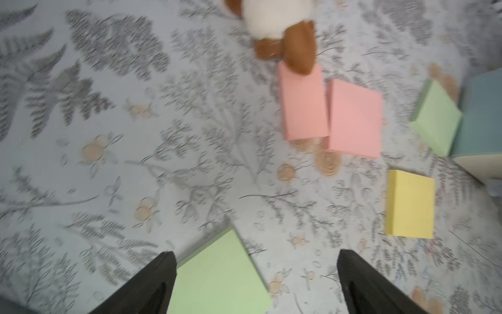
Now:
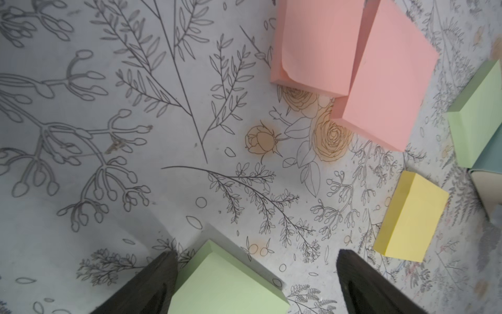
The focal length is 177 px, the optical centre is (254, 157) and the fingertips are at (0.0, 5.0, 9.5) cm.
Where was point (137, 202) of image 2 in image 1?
[230, 219]
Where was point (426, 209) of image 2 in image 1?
[418, 194]
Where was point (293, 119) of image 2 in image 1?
[301, 156]
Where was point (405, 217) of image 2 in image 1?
[400, 203]
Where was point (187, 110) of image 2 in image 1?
[247, 166]
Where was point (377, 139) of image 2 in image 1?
[358, 154]
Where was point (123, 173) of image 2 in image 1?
[222, 204]
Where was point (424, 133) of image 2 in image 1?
[395, 141]
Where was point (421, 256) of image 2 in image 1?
[430, 234]
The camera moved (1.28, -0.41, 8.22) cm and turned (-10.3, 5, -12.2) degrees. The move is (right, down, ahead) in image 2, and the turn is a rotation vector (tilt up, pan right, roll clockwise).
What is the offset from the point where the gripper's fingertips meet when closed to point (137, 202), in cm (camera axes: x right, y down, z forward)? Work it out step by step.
Same point in image 1: (230, 219)
Lens distortion: small
Without the rotation = (230, 219) rotated by (10.3, -5, 12.2) degrees = (206, 178)
Shift in x = 206 − 137 = 69 px
Pixels from centre = 206 − 254 = -48 px
Depth = (focal length × move right − pixels from centre × move ahead) / shift = (177 × 1.28 − (-48) × 8.22) / 69 = (226.56 − (-394.56)) / 69 = 621.12 / 69 = 9.0 cm
Right of the camera = (x − centre x) × depth / focal length = (137 − 254) × 9.0 / 177 = -5.9 cm
Down from the camera = (y − centre y) × depth / focal length = (202 − 157) × 9.0 / 177 = 2.3 cm
Offset = (right, down, depth) − fingertips = (-5.9, 2.3, 9.0) − (0.0, 5.0, 9.5) = (-5.9, -2.7, -0.5) cm
Between the fingers? no
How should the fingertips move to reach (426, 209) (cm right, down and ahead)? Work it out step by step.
Same point in image 1: (418, 194)
Lens distortion: small
Without the rotation = (418, 194) rotated by (10.3, -5, 12.2) degrees = (380, 189)
Shift in x = 380 − 426 = -46 px
Pixels from centre = 380 − 254 = 126 px
Depth = (focal length × move right − pixels from centre × move ahead) / shift = (177 × 1.28 − 126 × 8.22) / (-46) = (226.56 − 1035.72) / (-46) = -809.16 / (-46) = 17.6 cm
Right of the camera ≈ 17.2 cm
Down from the camera ≈ 4.8 cm
Offset = (right, down, depth) − fingertips = (17.2, 4.8, 17.6) − (0.0, 5.0, 9.5) = (17.2, -0.2, 8.1) cm
Between the fingers? no
